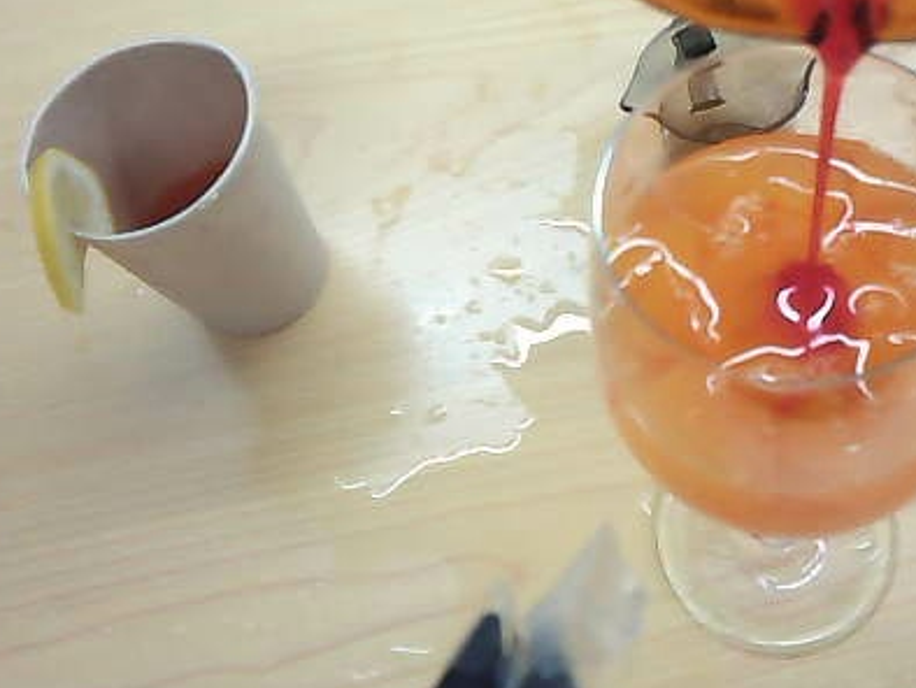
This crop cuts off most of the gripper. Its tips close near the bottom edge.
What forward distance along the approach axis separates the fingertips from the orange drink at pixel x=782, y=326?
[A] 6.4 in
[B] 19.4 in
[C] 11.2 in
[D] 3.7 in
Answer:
D
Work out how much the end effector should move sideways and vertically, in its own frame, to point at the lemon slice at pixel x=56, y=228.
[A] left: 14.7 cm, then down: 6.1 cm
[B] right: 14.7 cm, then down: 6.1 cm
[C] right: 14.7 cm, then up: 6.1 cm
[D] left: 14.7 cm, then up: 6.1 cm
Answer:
A
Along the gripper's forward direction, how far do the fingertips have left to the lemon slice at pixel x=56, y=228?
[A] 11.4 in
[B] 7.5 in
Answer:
B
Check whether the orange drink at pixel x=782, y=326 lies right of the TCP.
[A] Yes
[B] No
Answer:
A
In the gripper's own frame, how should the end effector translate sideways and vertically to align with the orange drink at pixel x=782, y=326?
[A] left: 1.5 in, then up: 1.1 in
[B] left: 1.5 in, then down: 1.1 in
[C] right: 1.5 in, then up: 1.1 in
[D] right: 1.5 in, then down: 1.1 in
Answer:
D
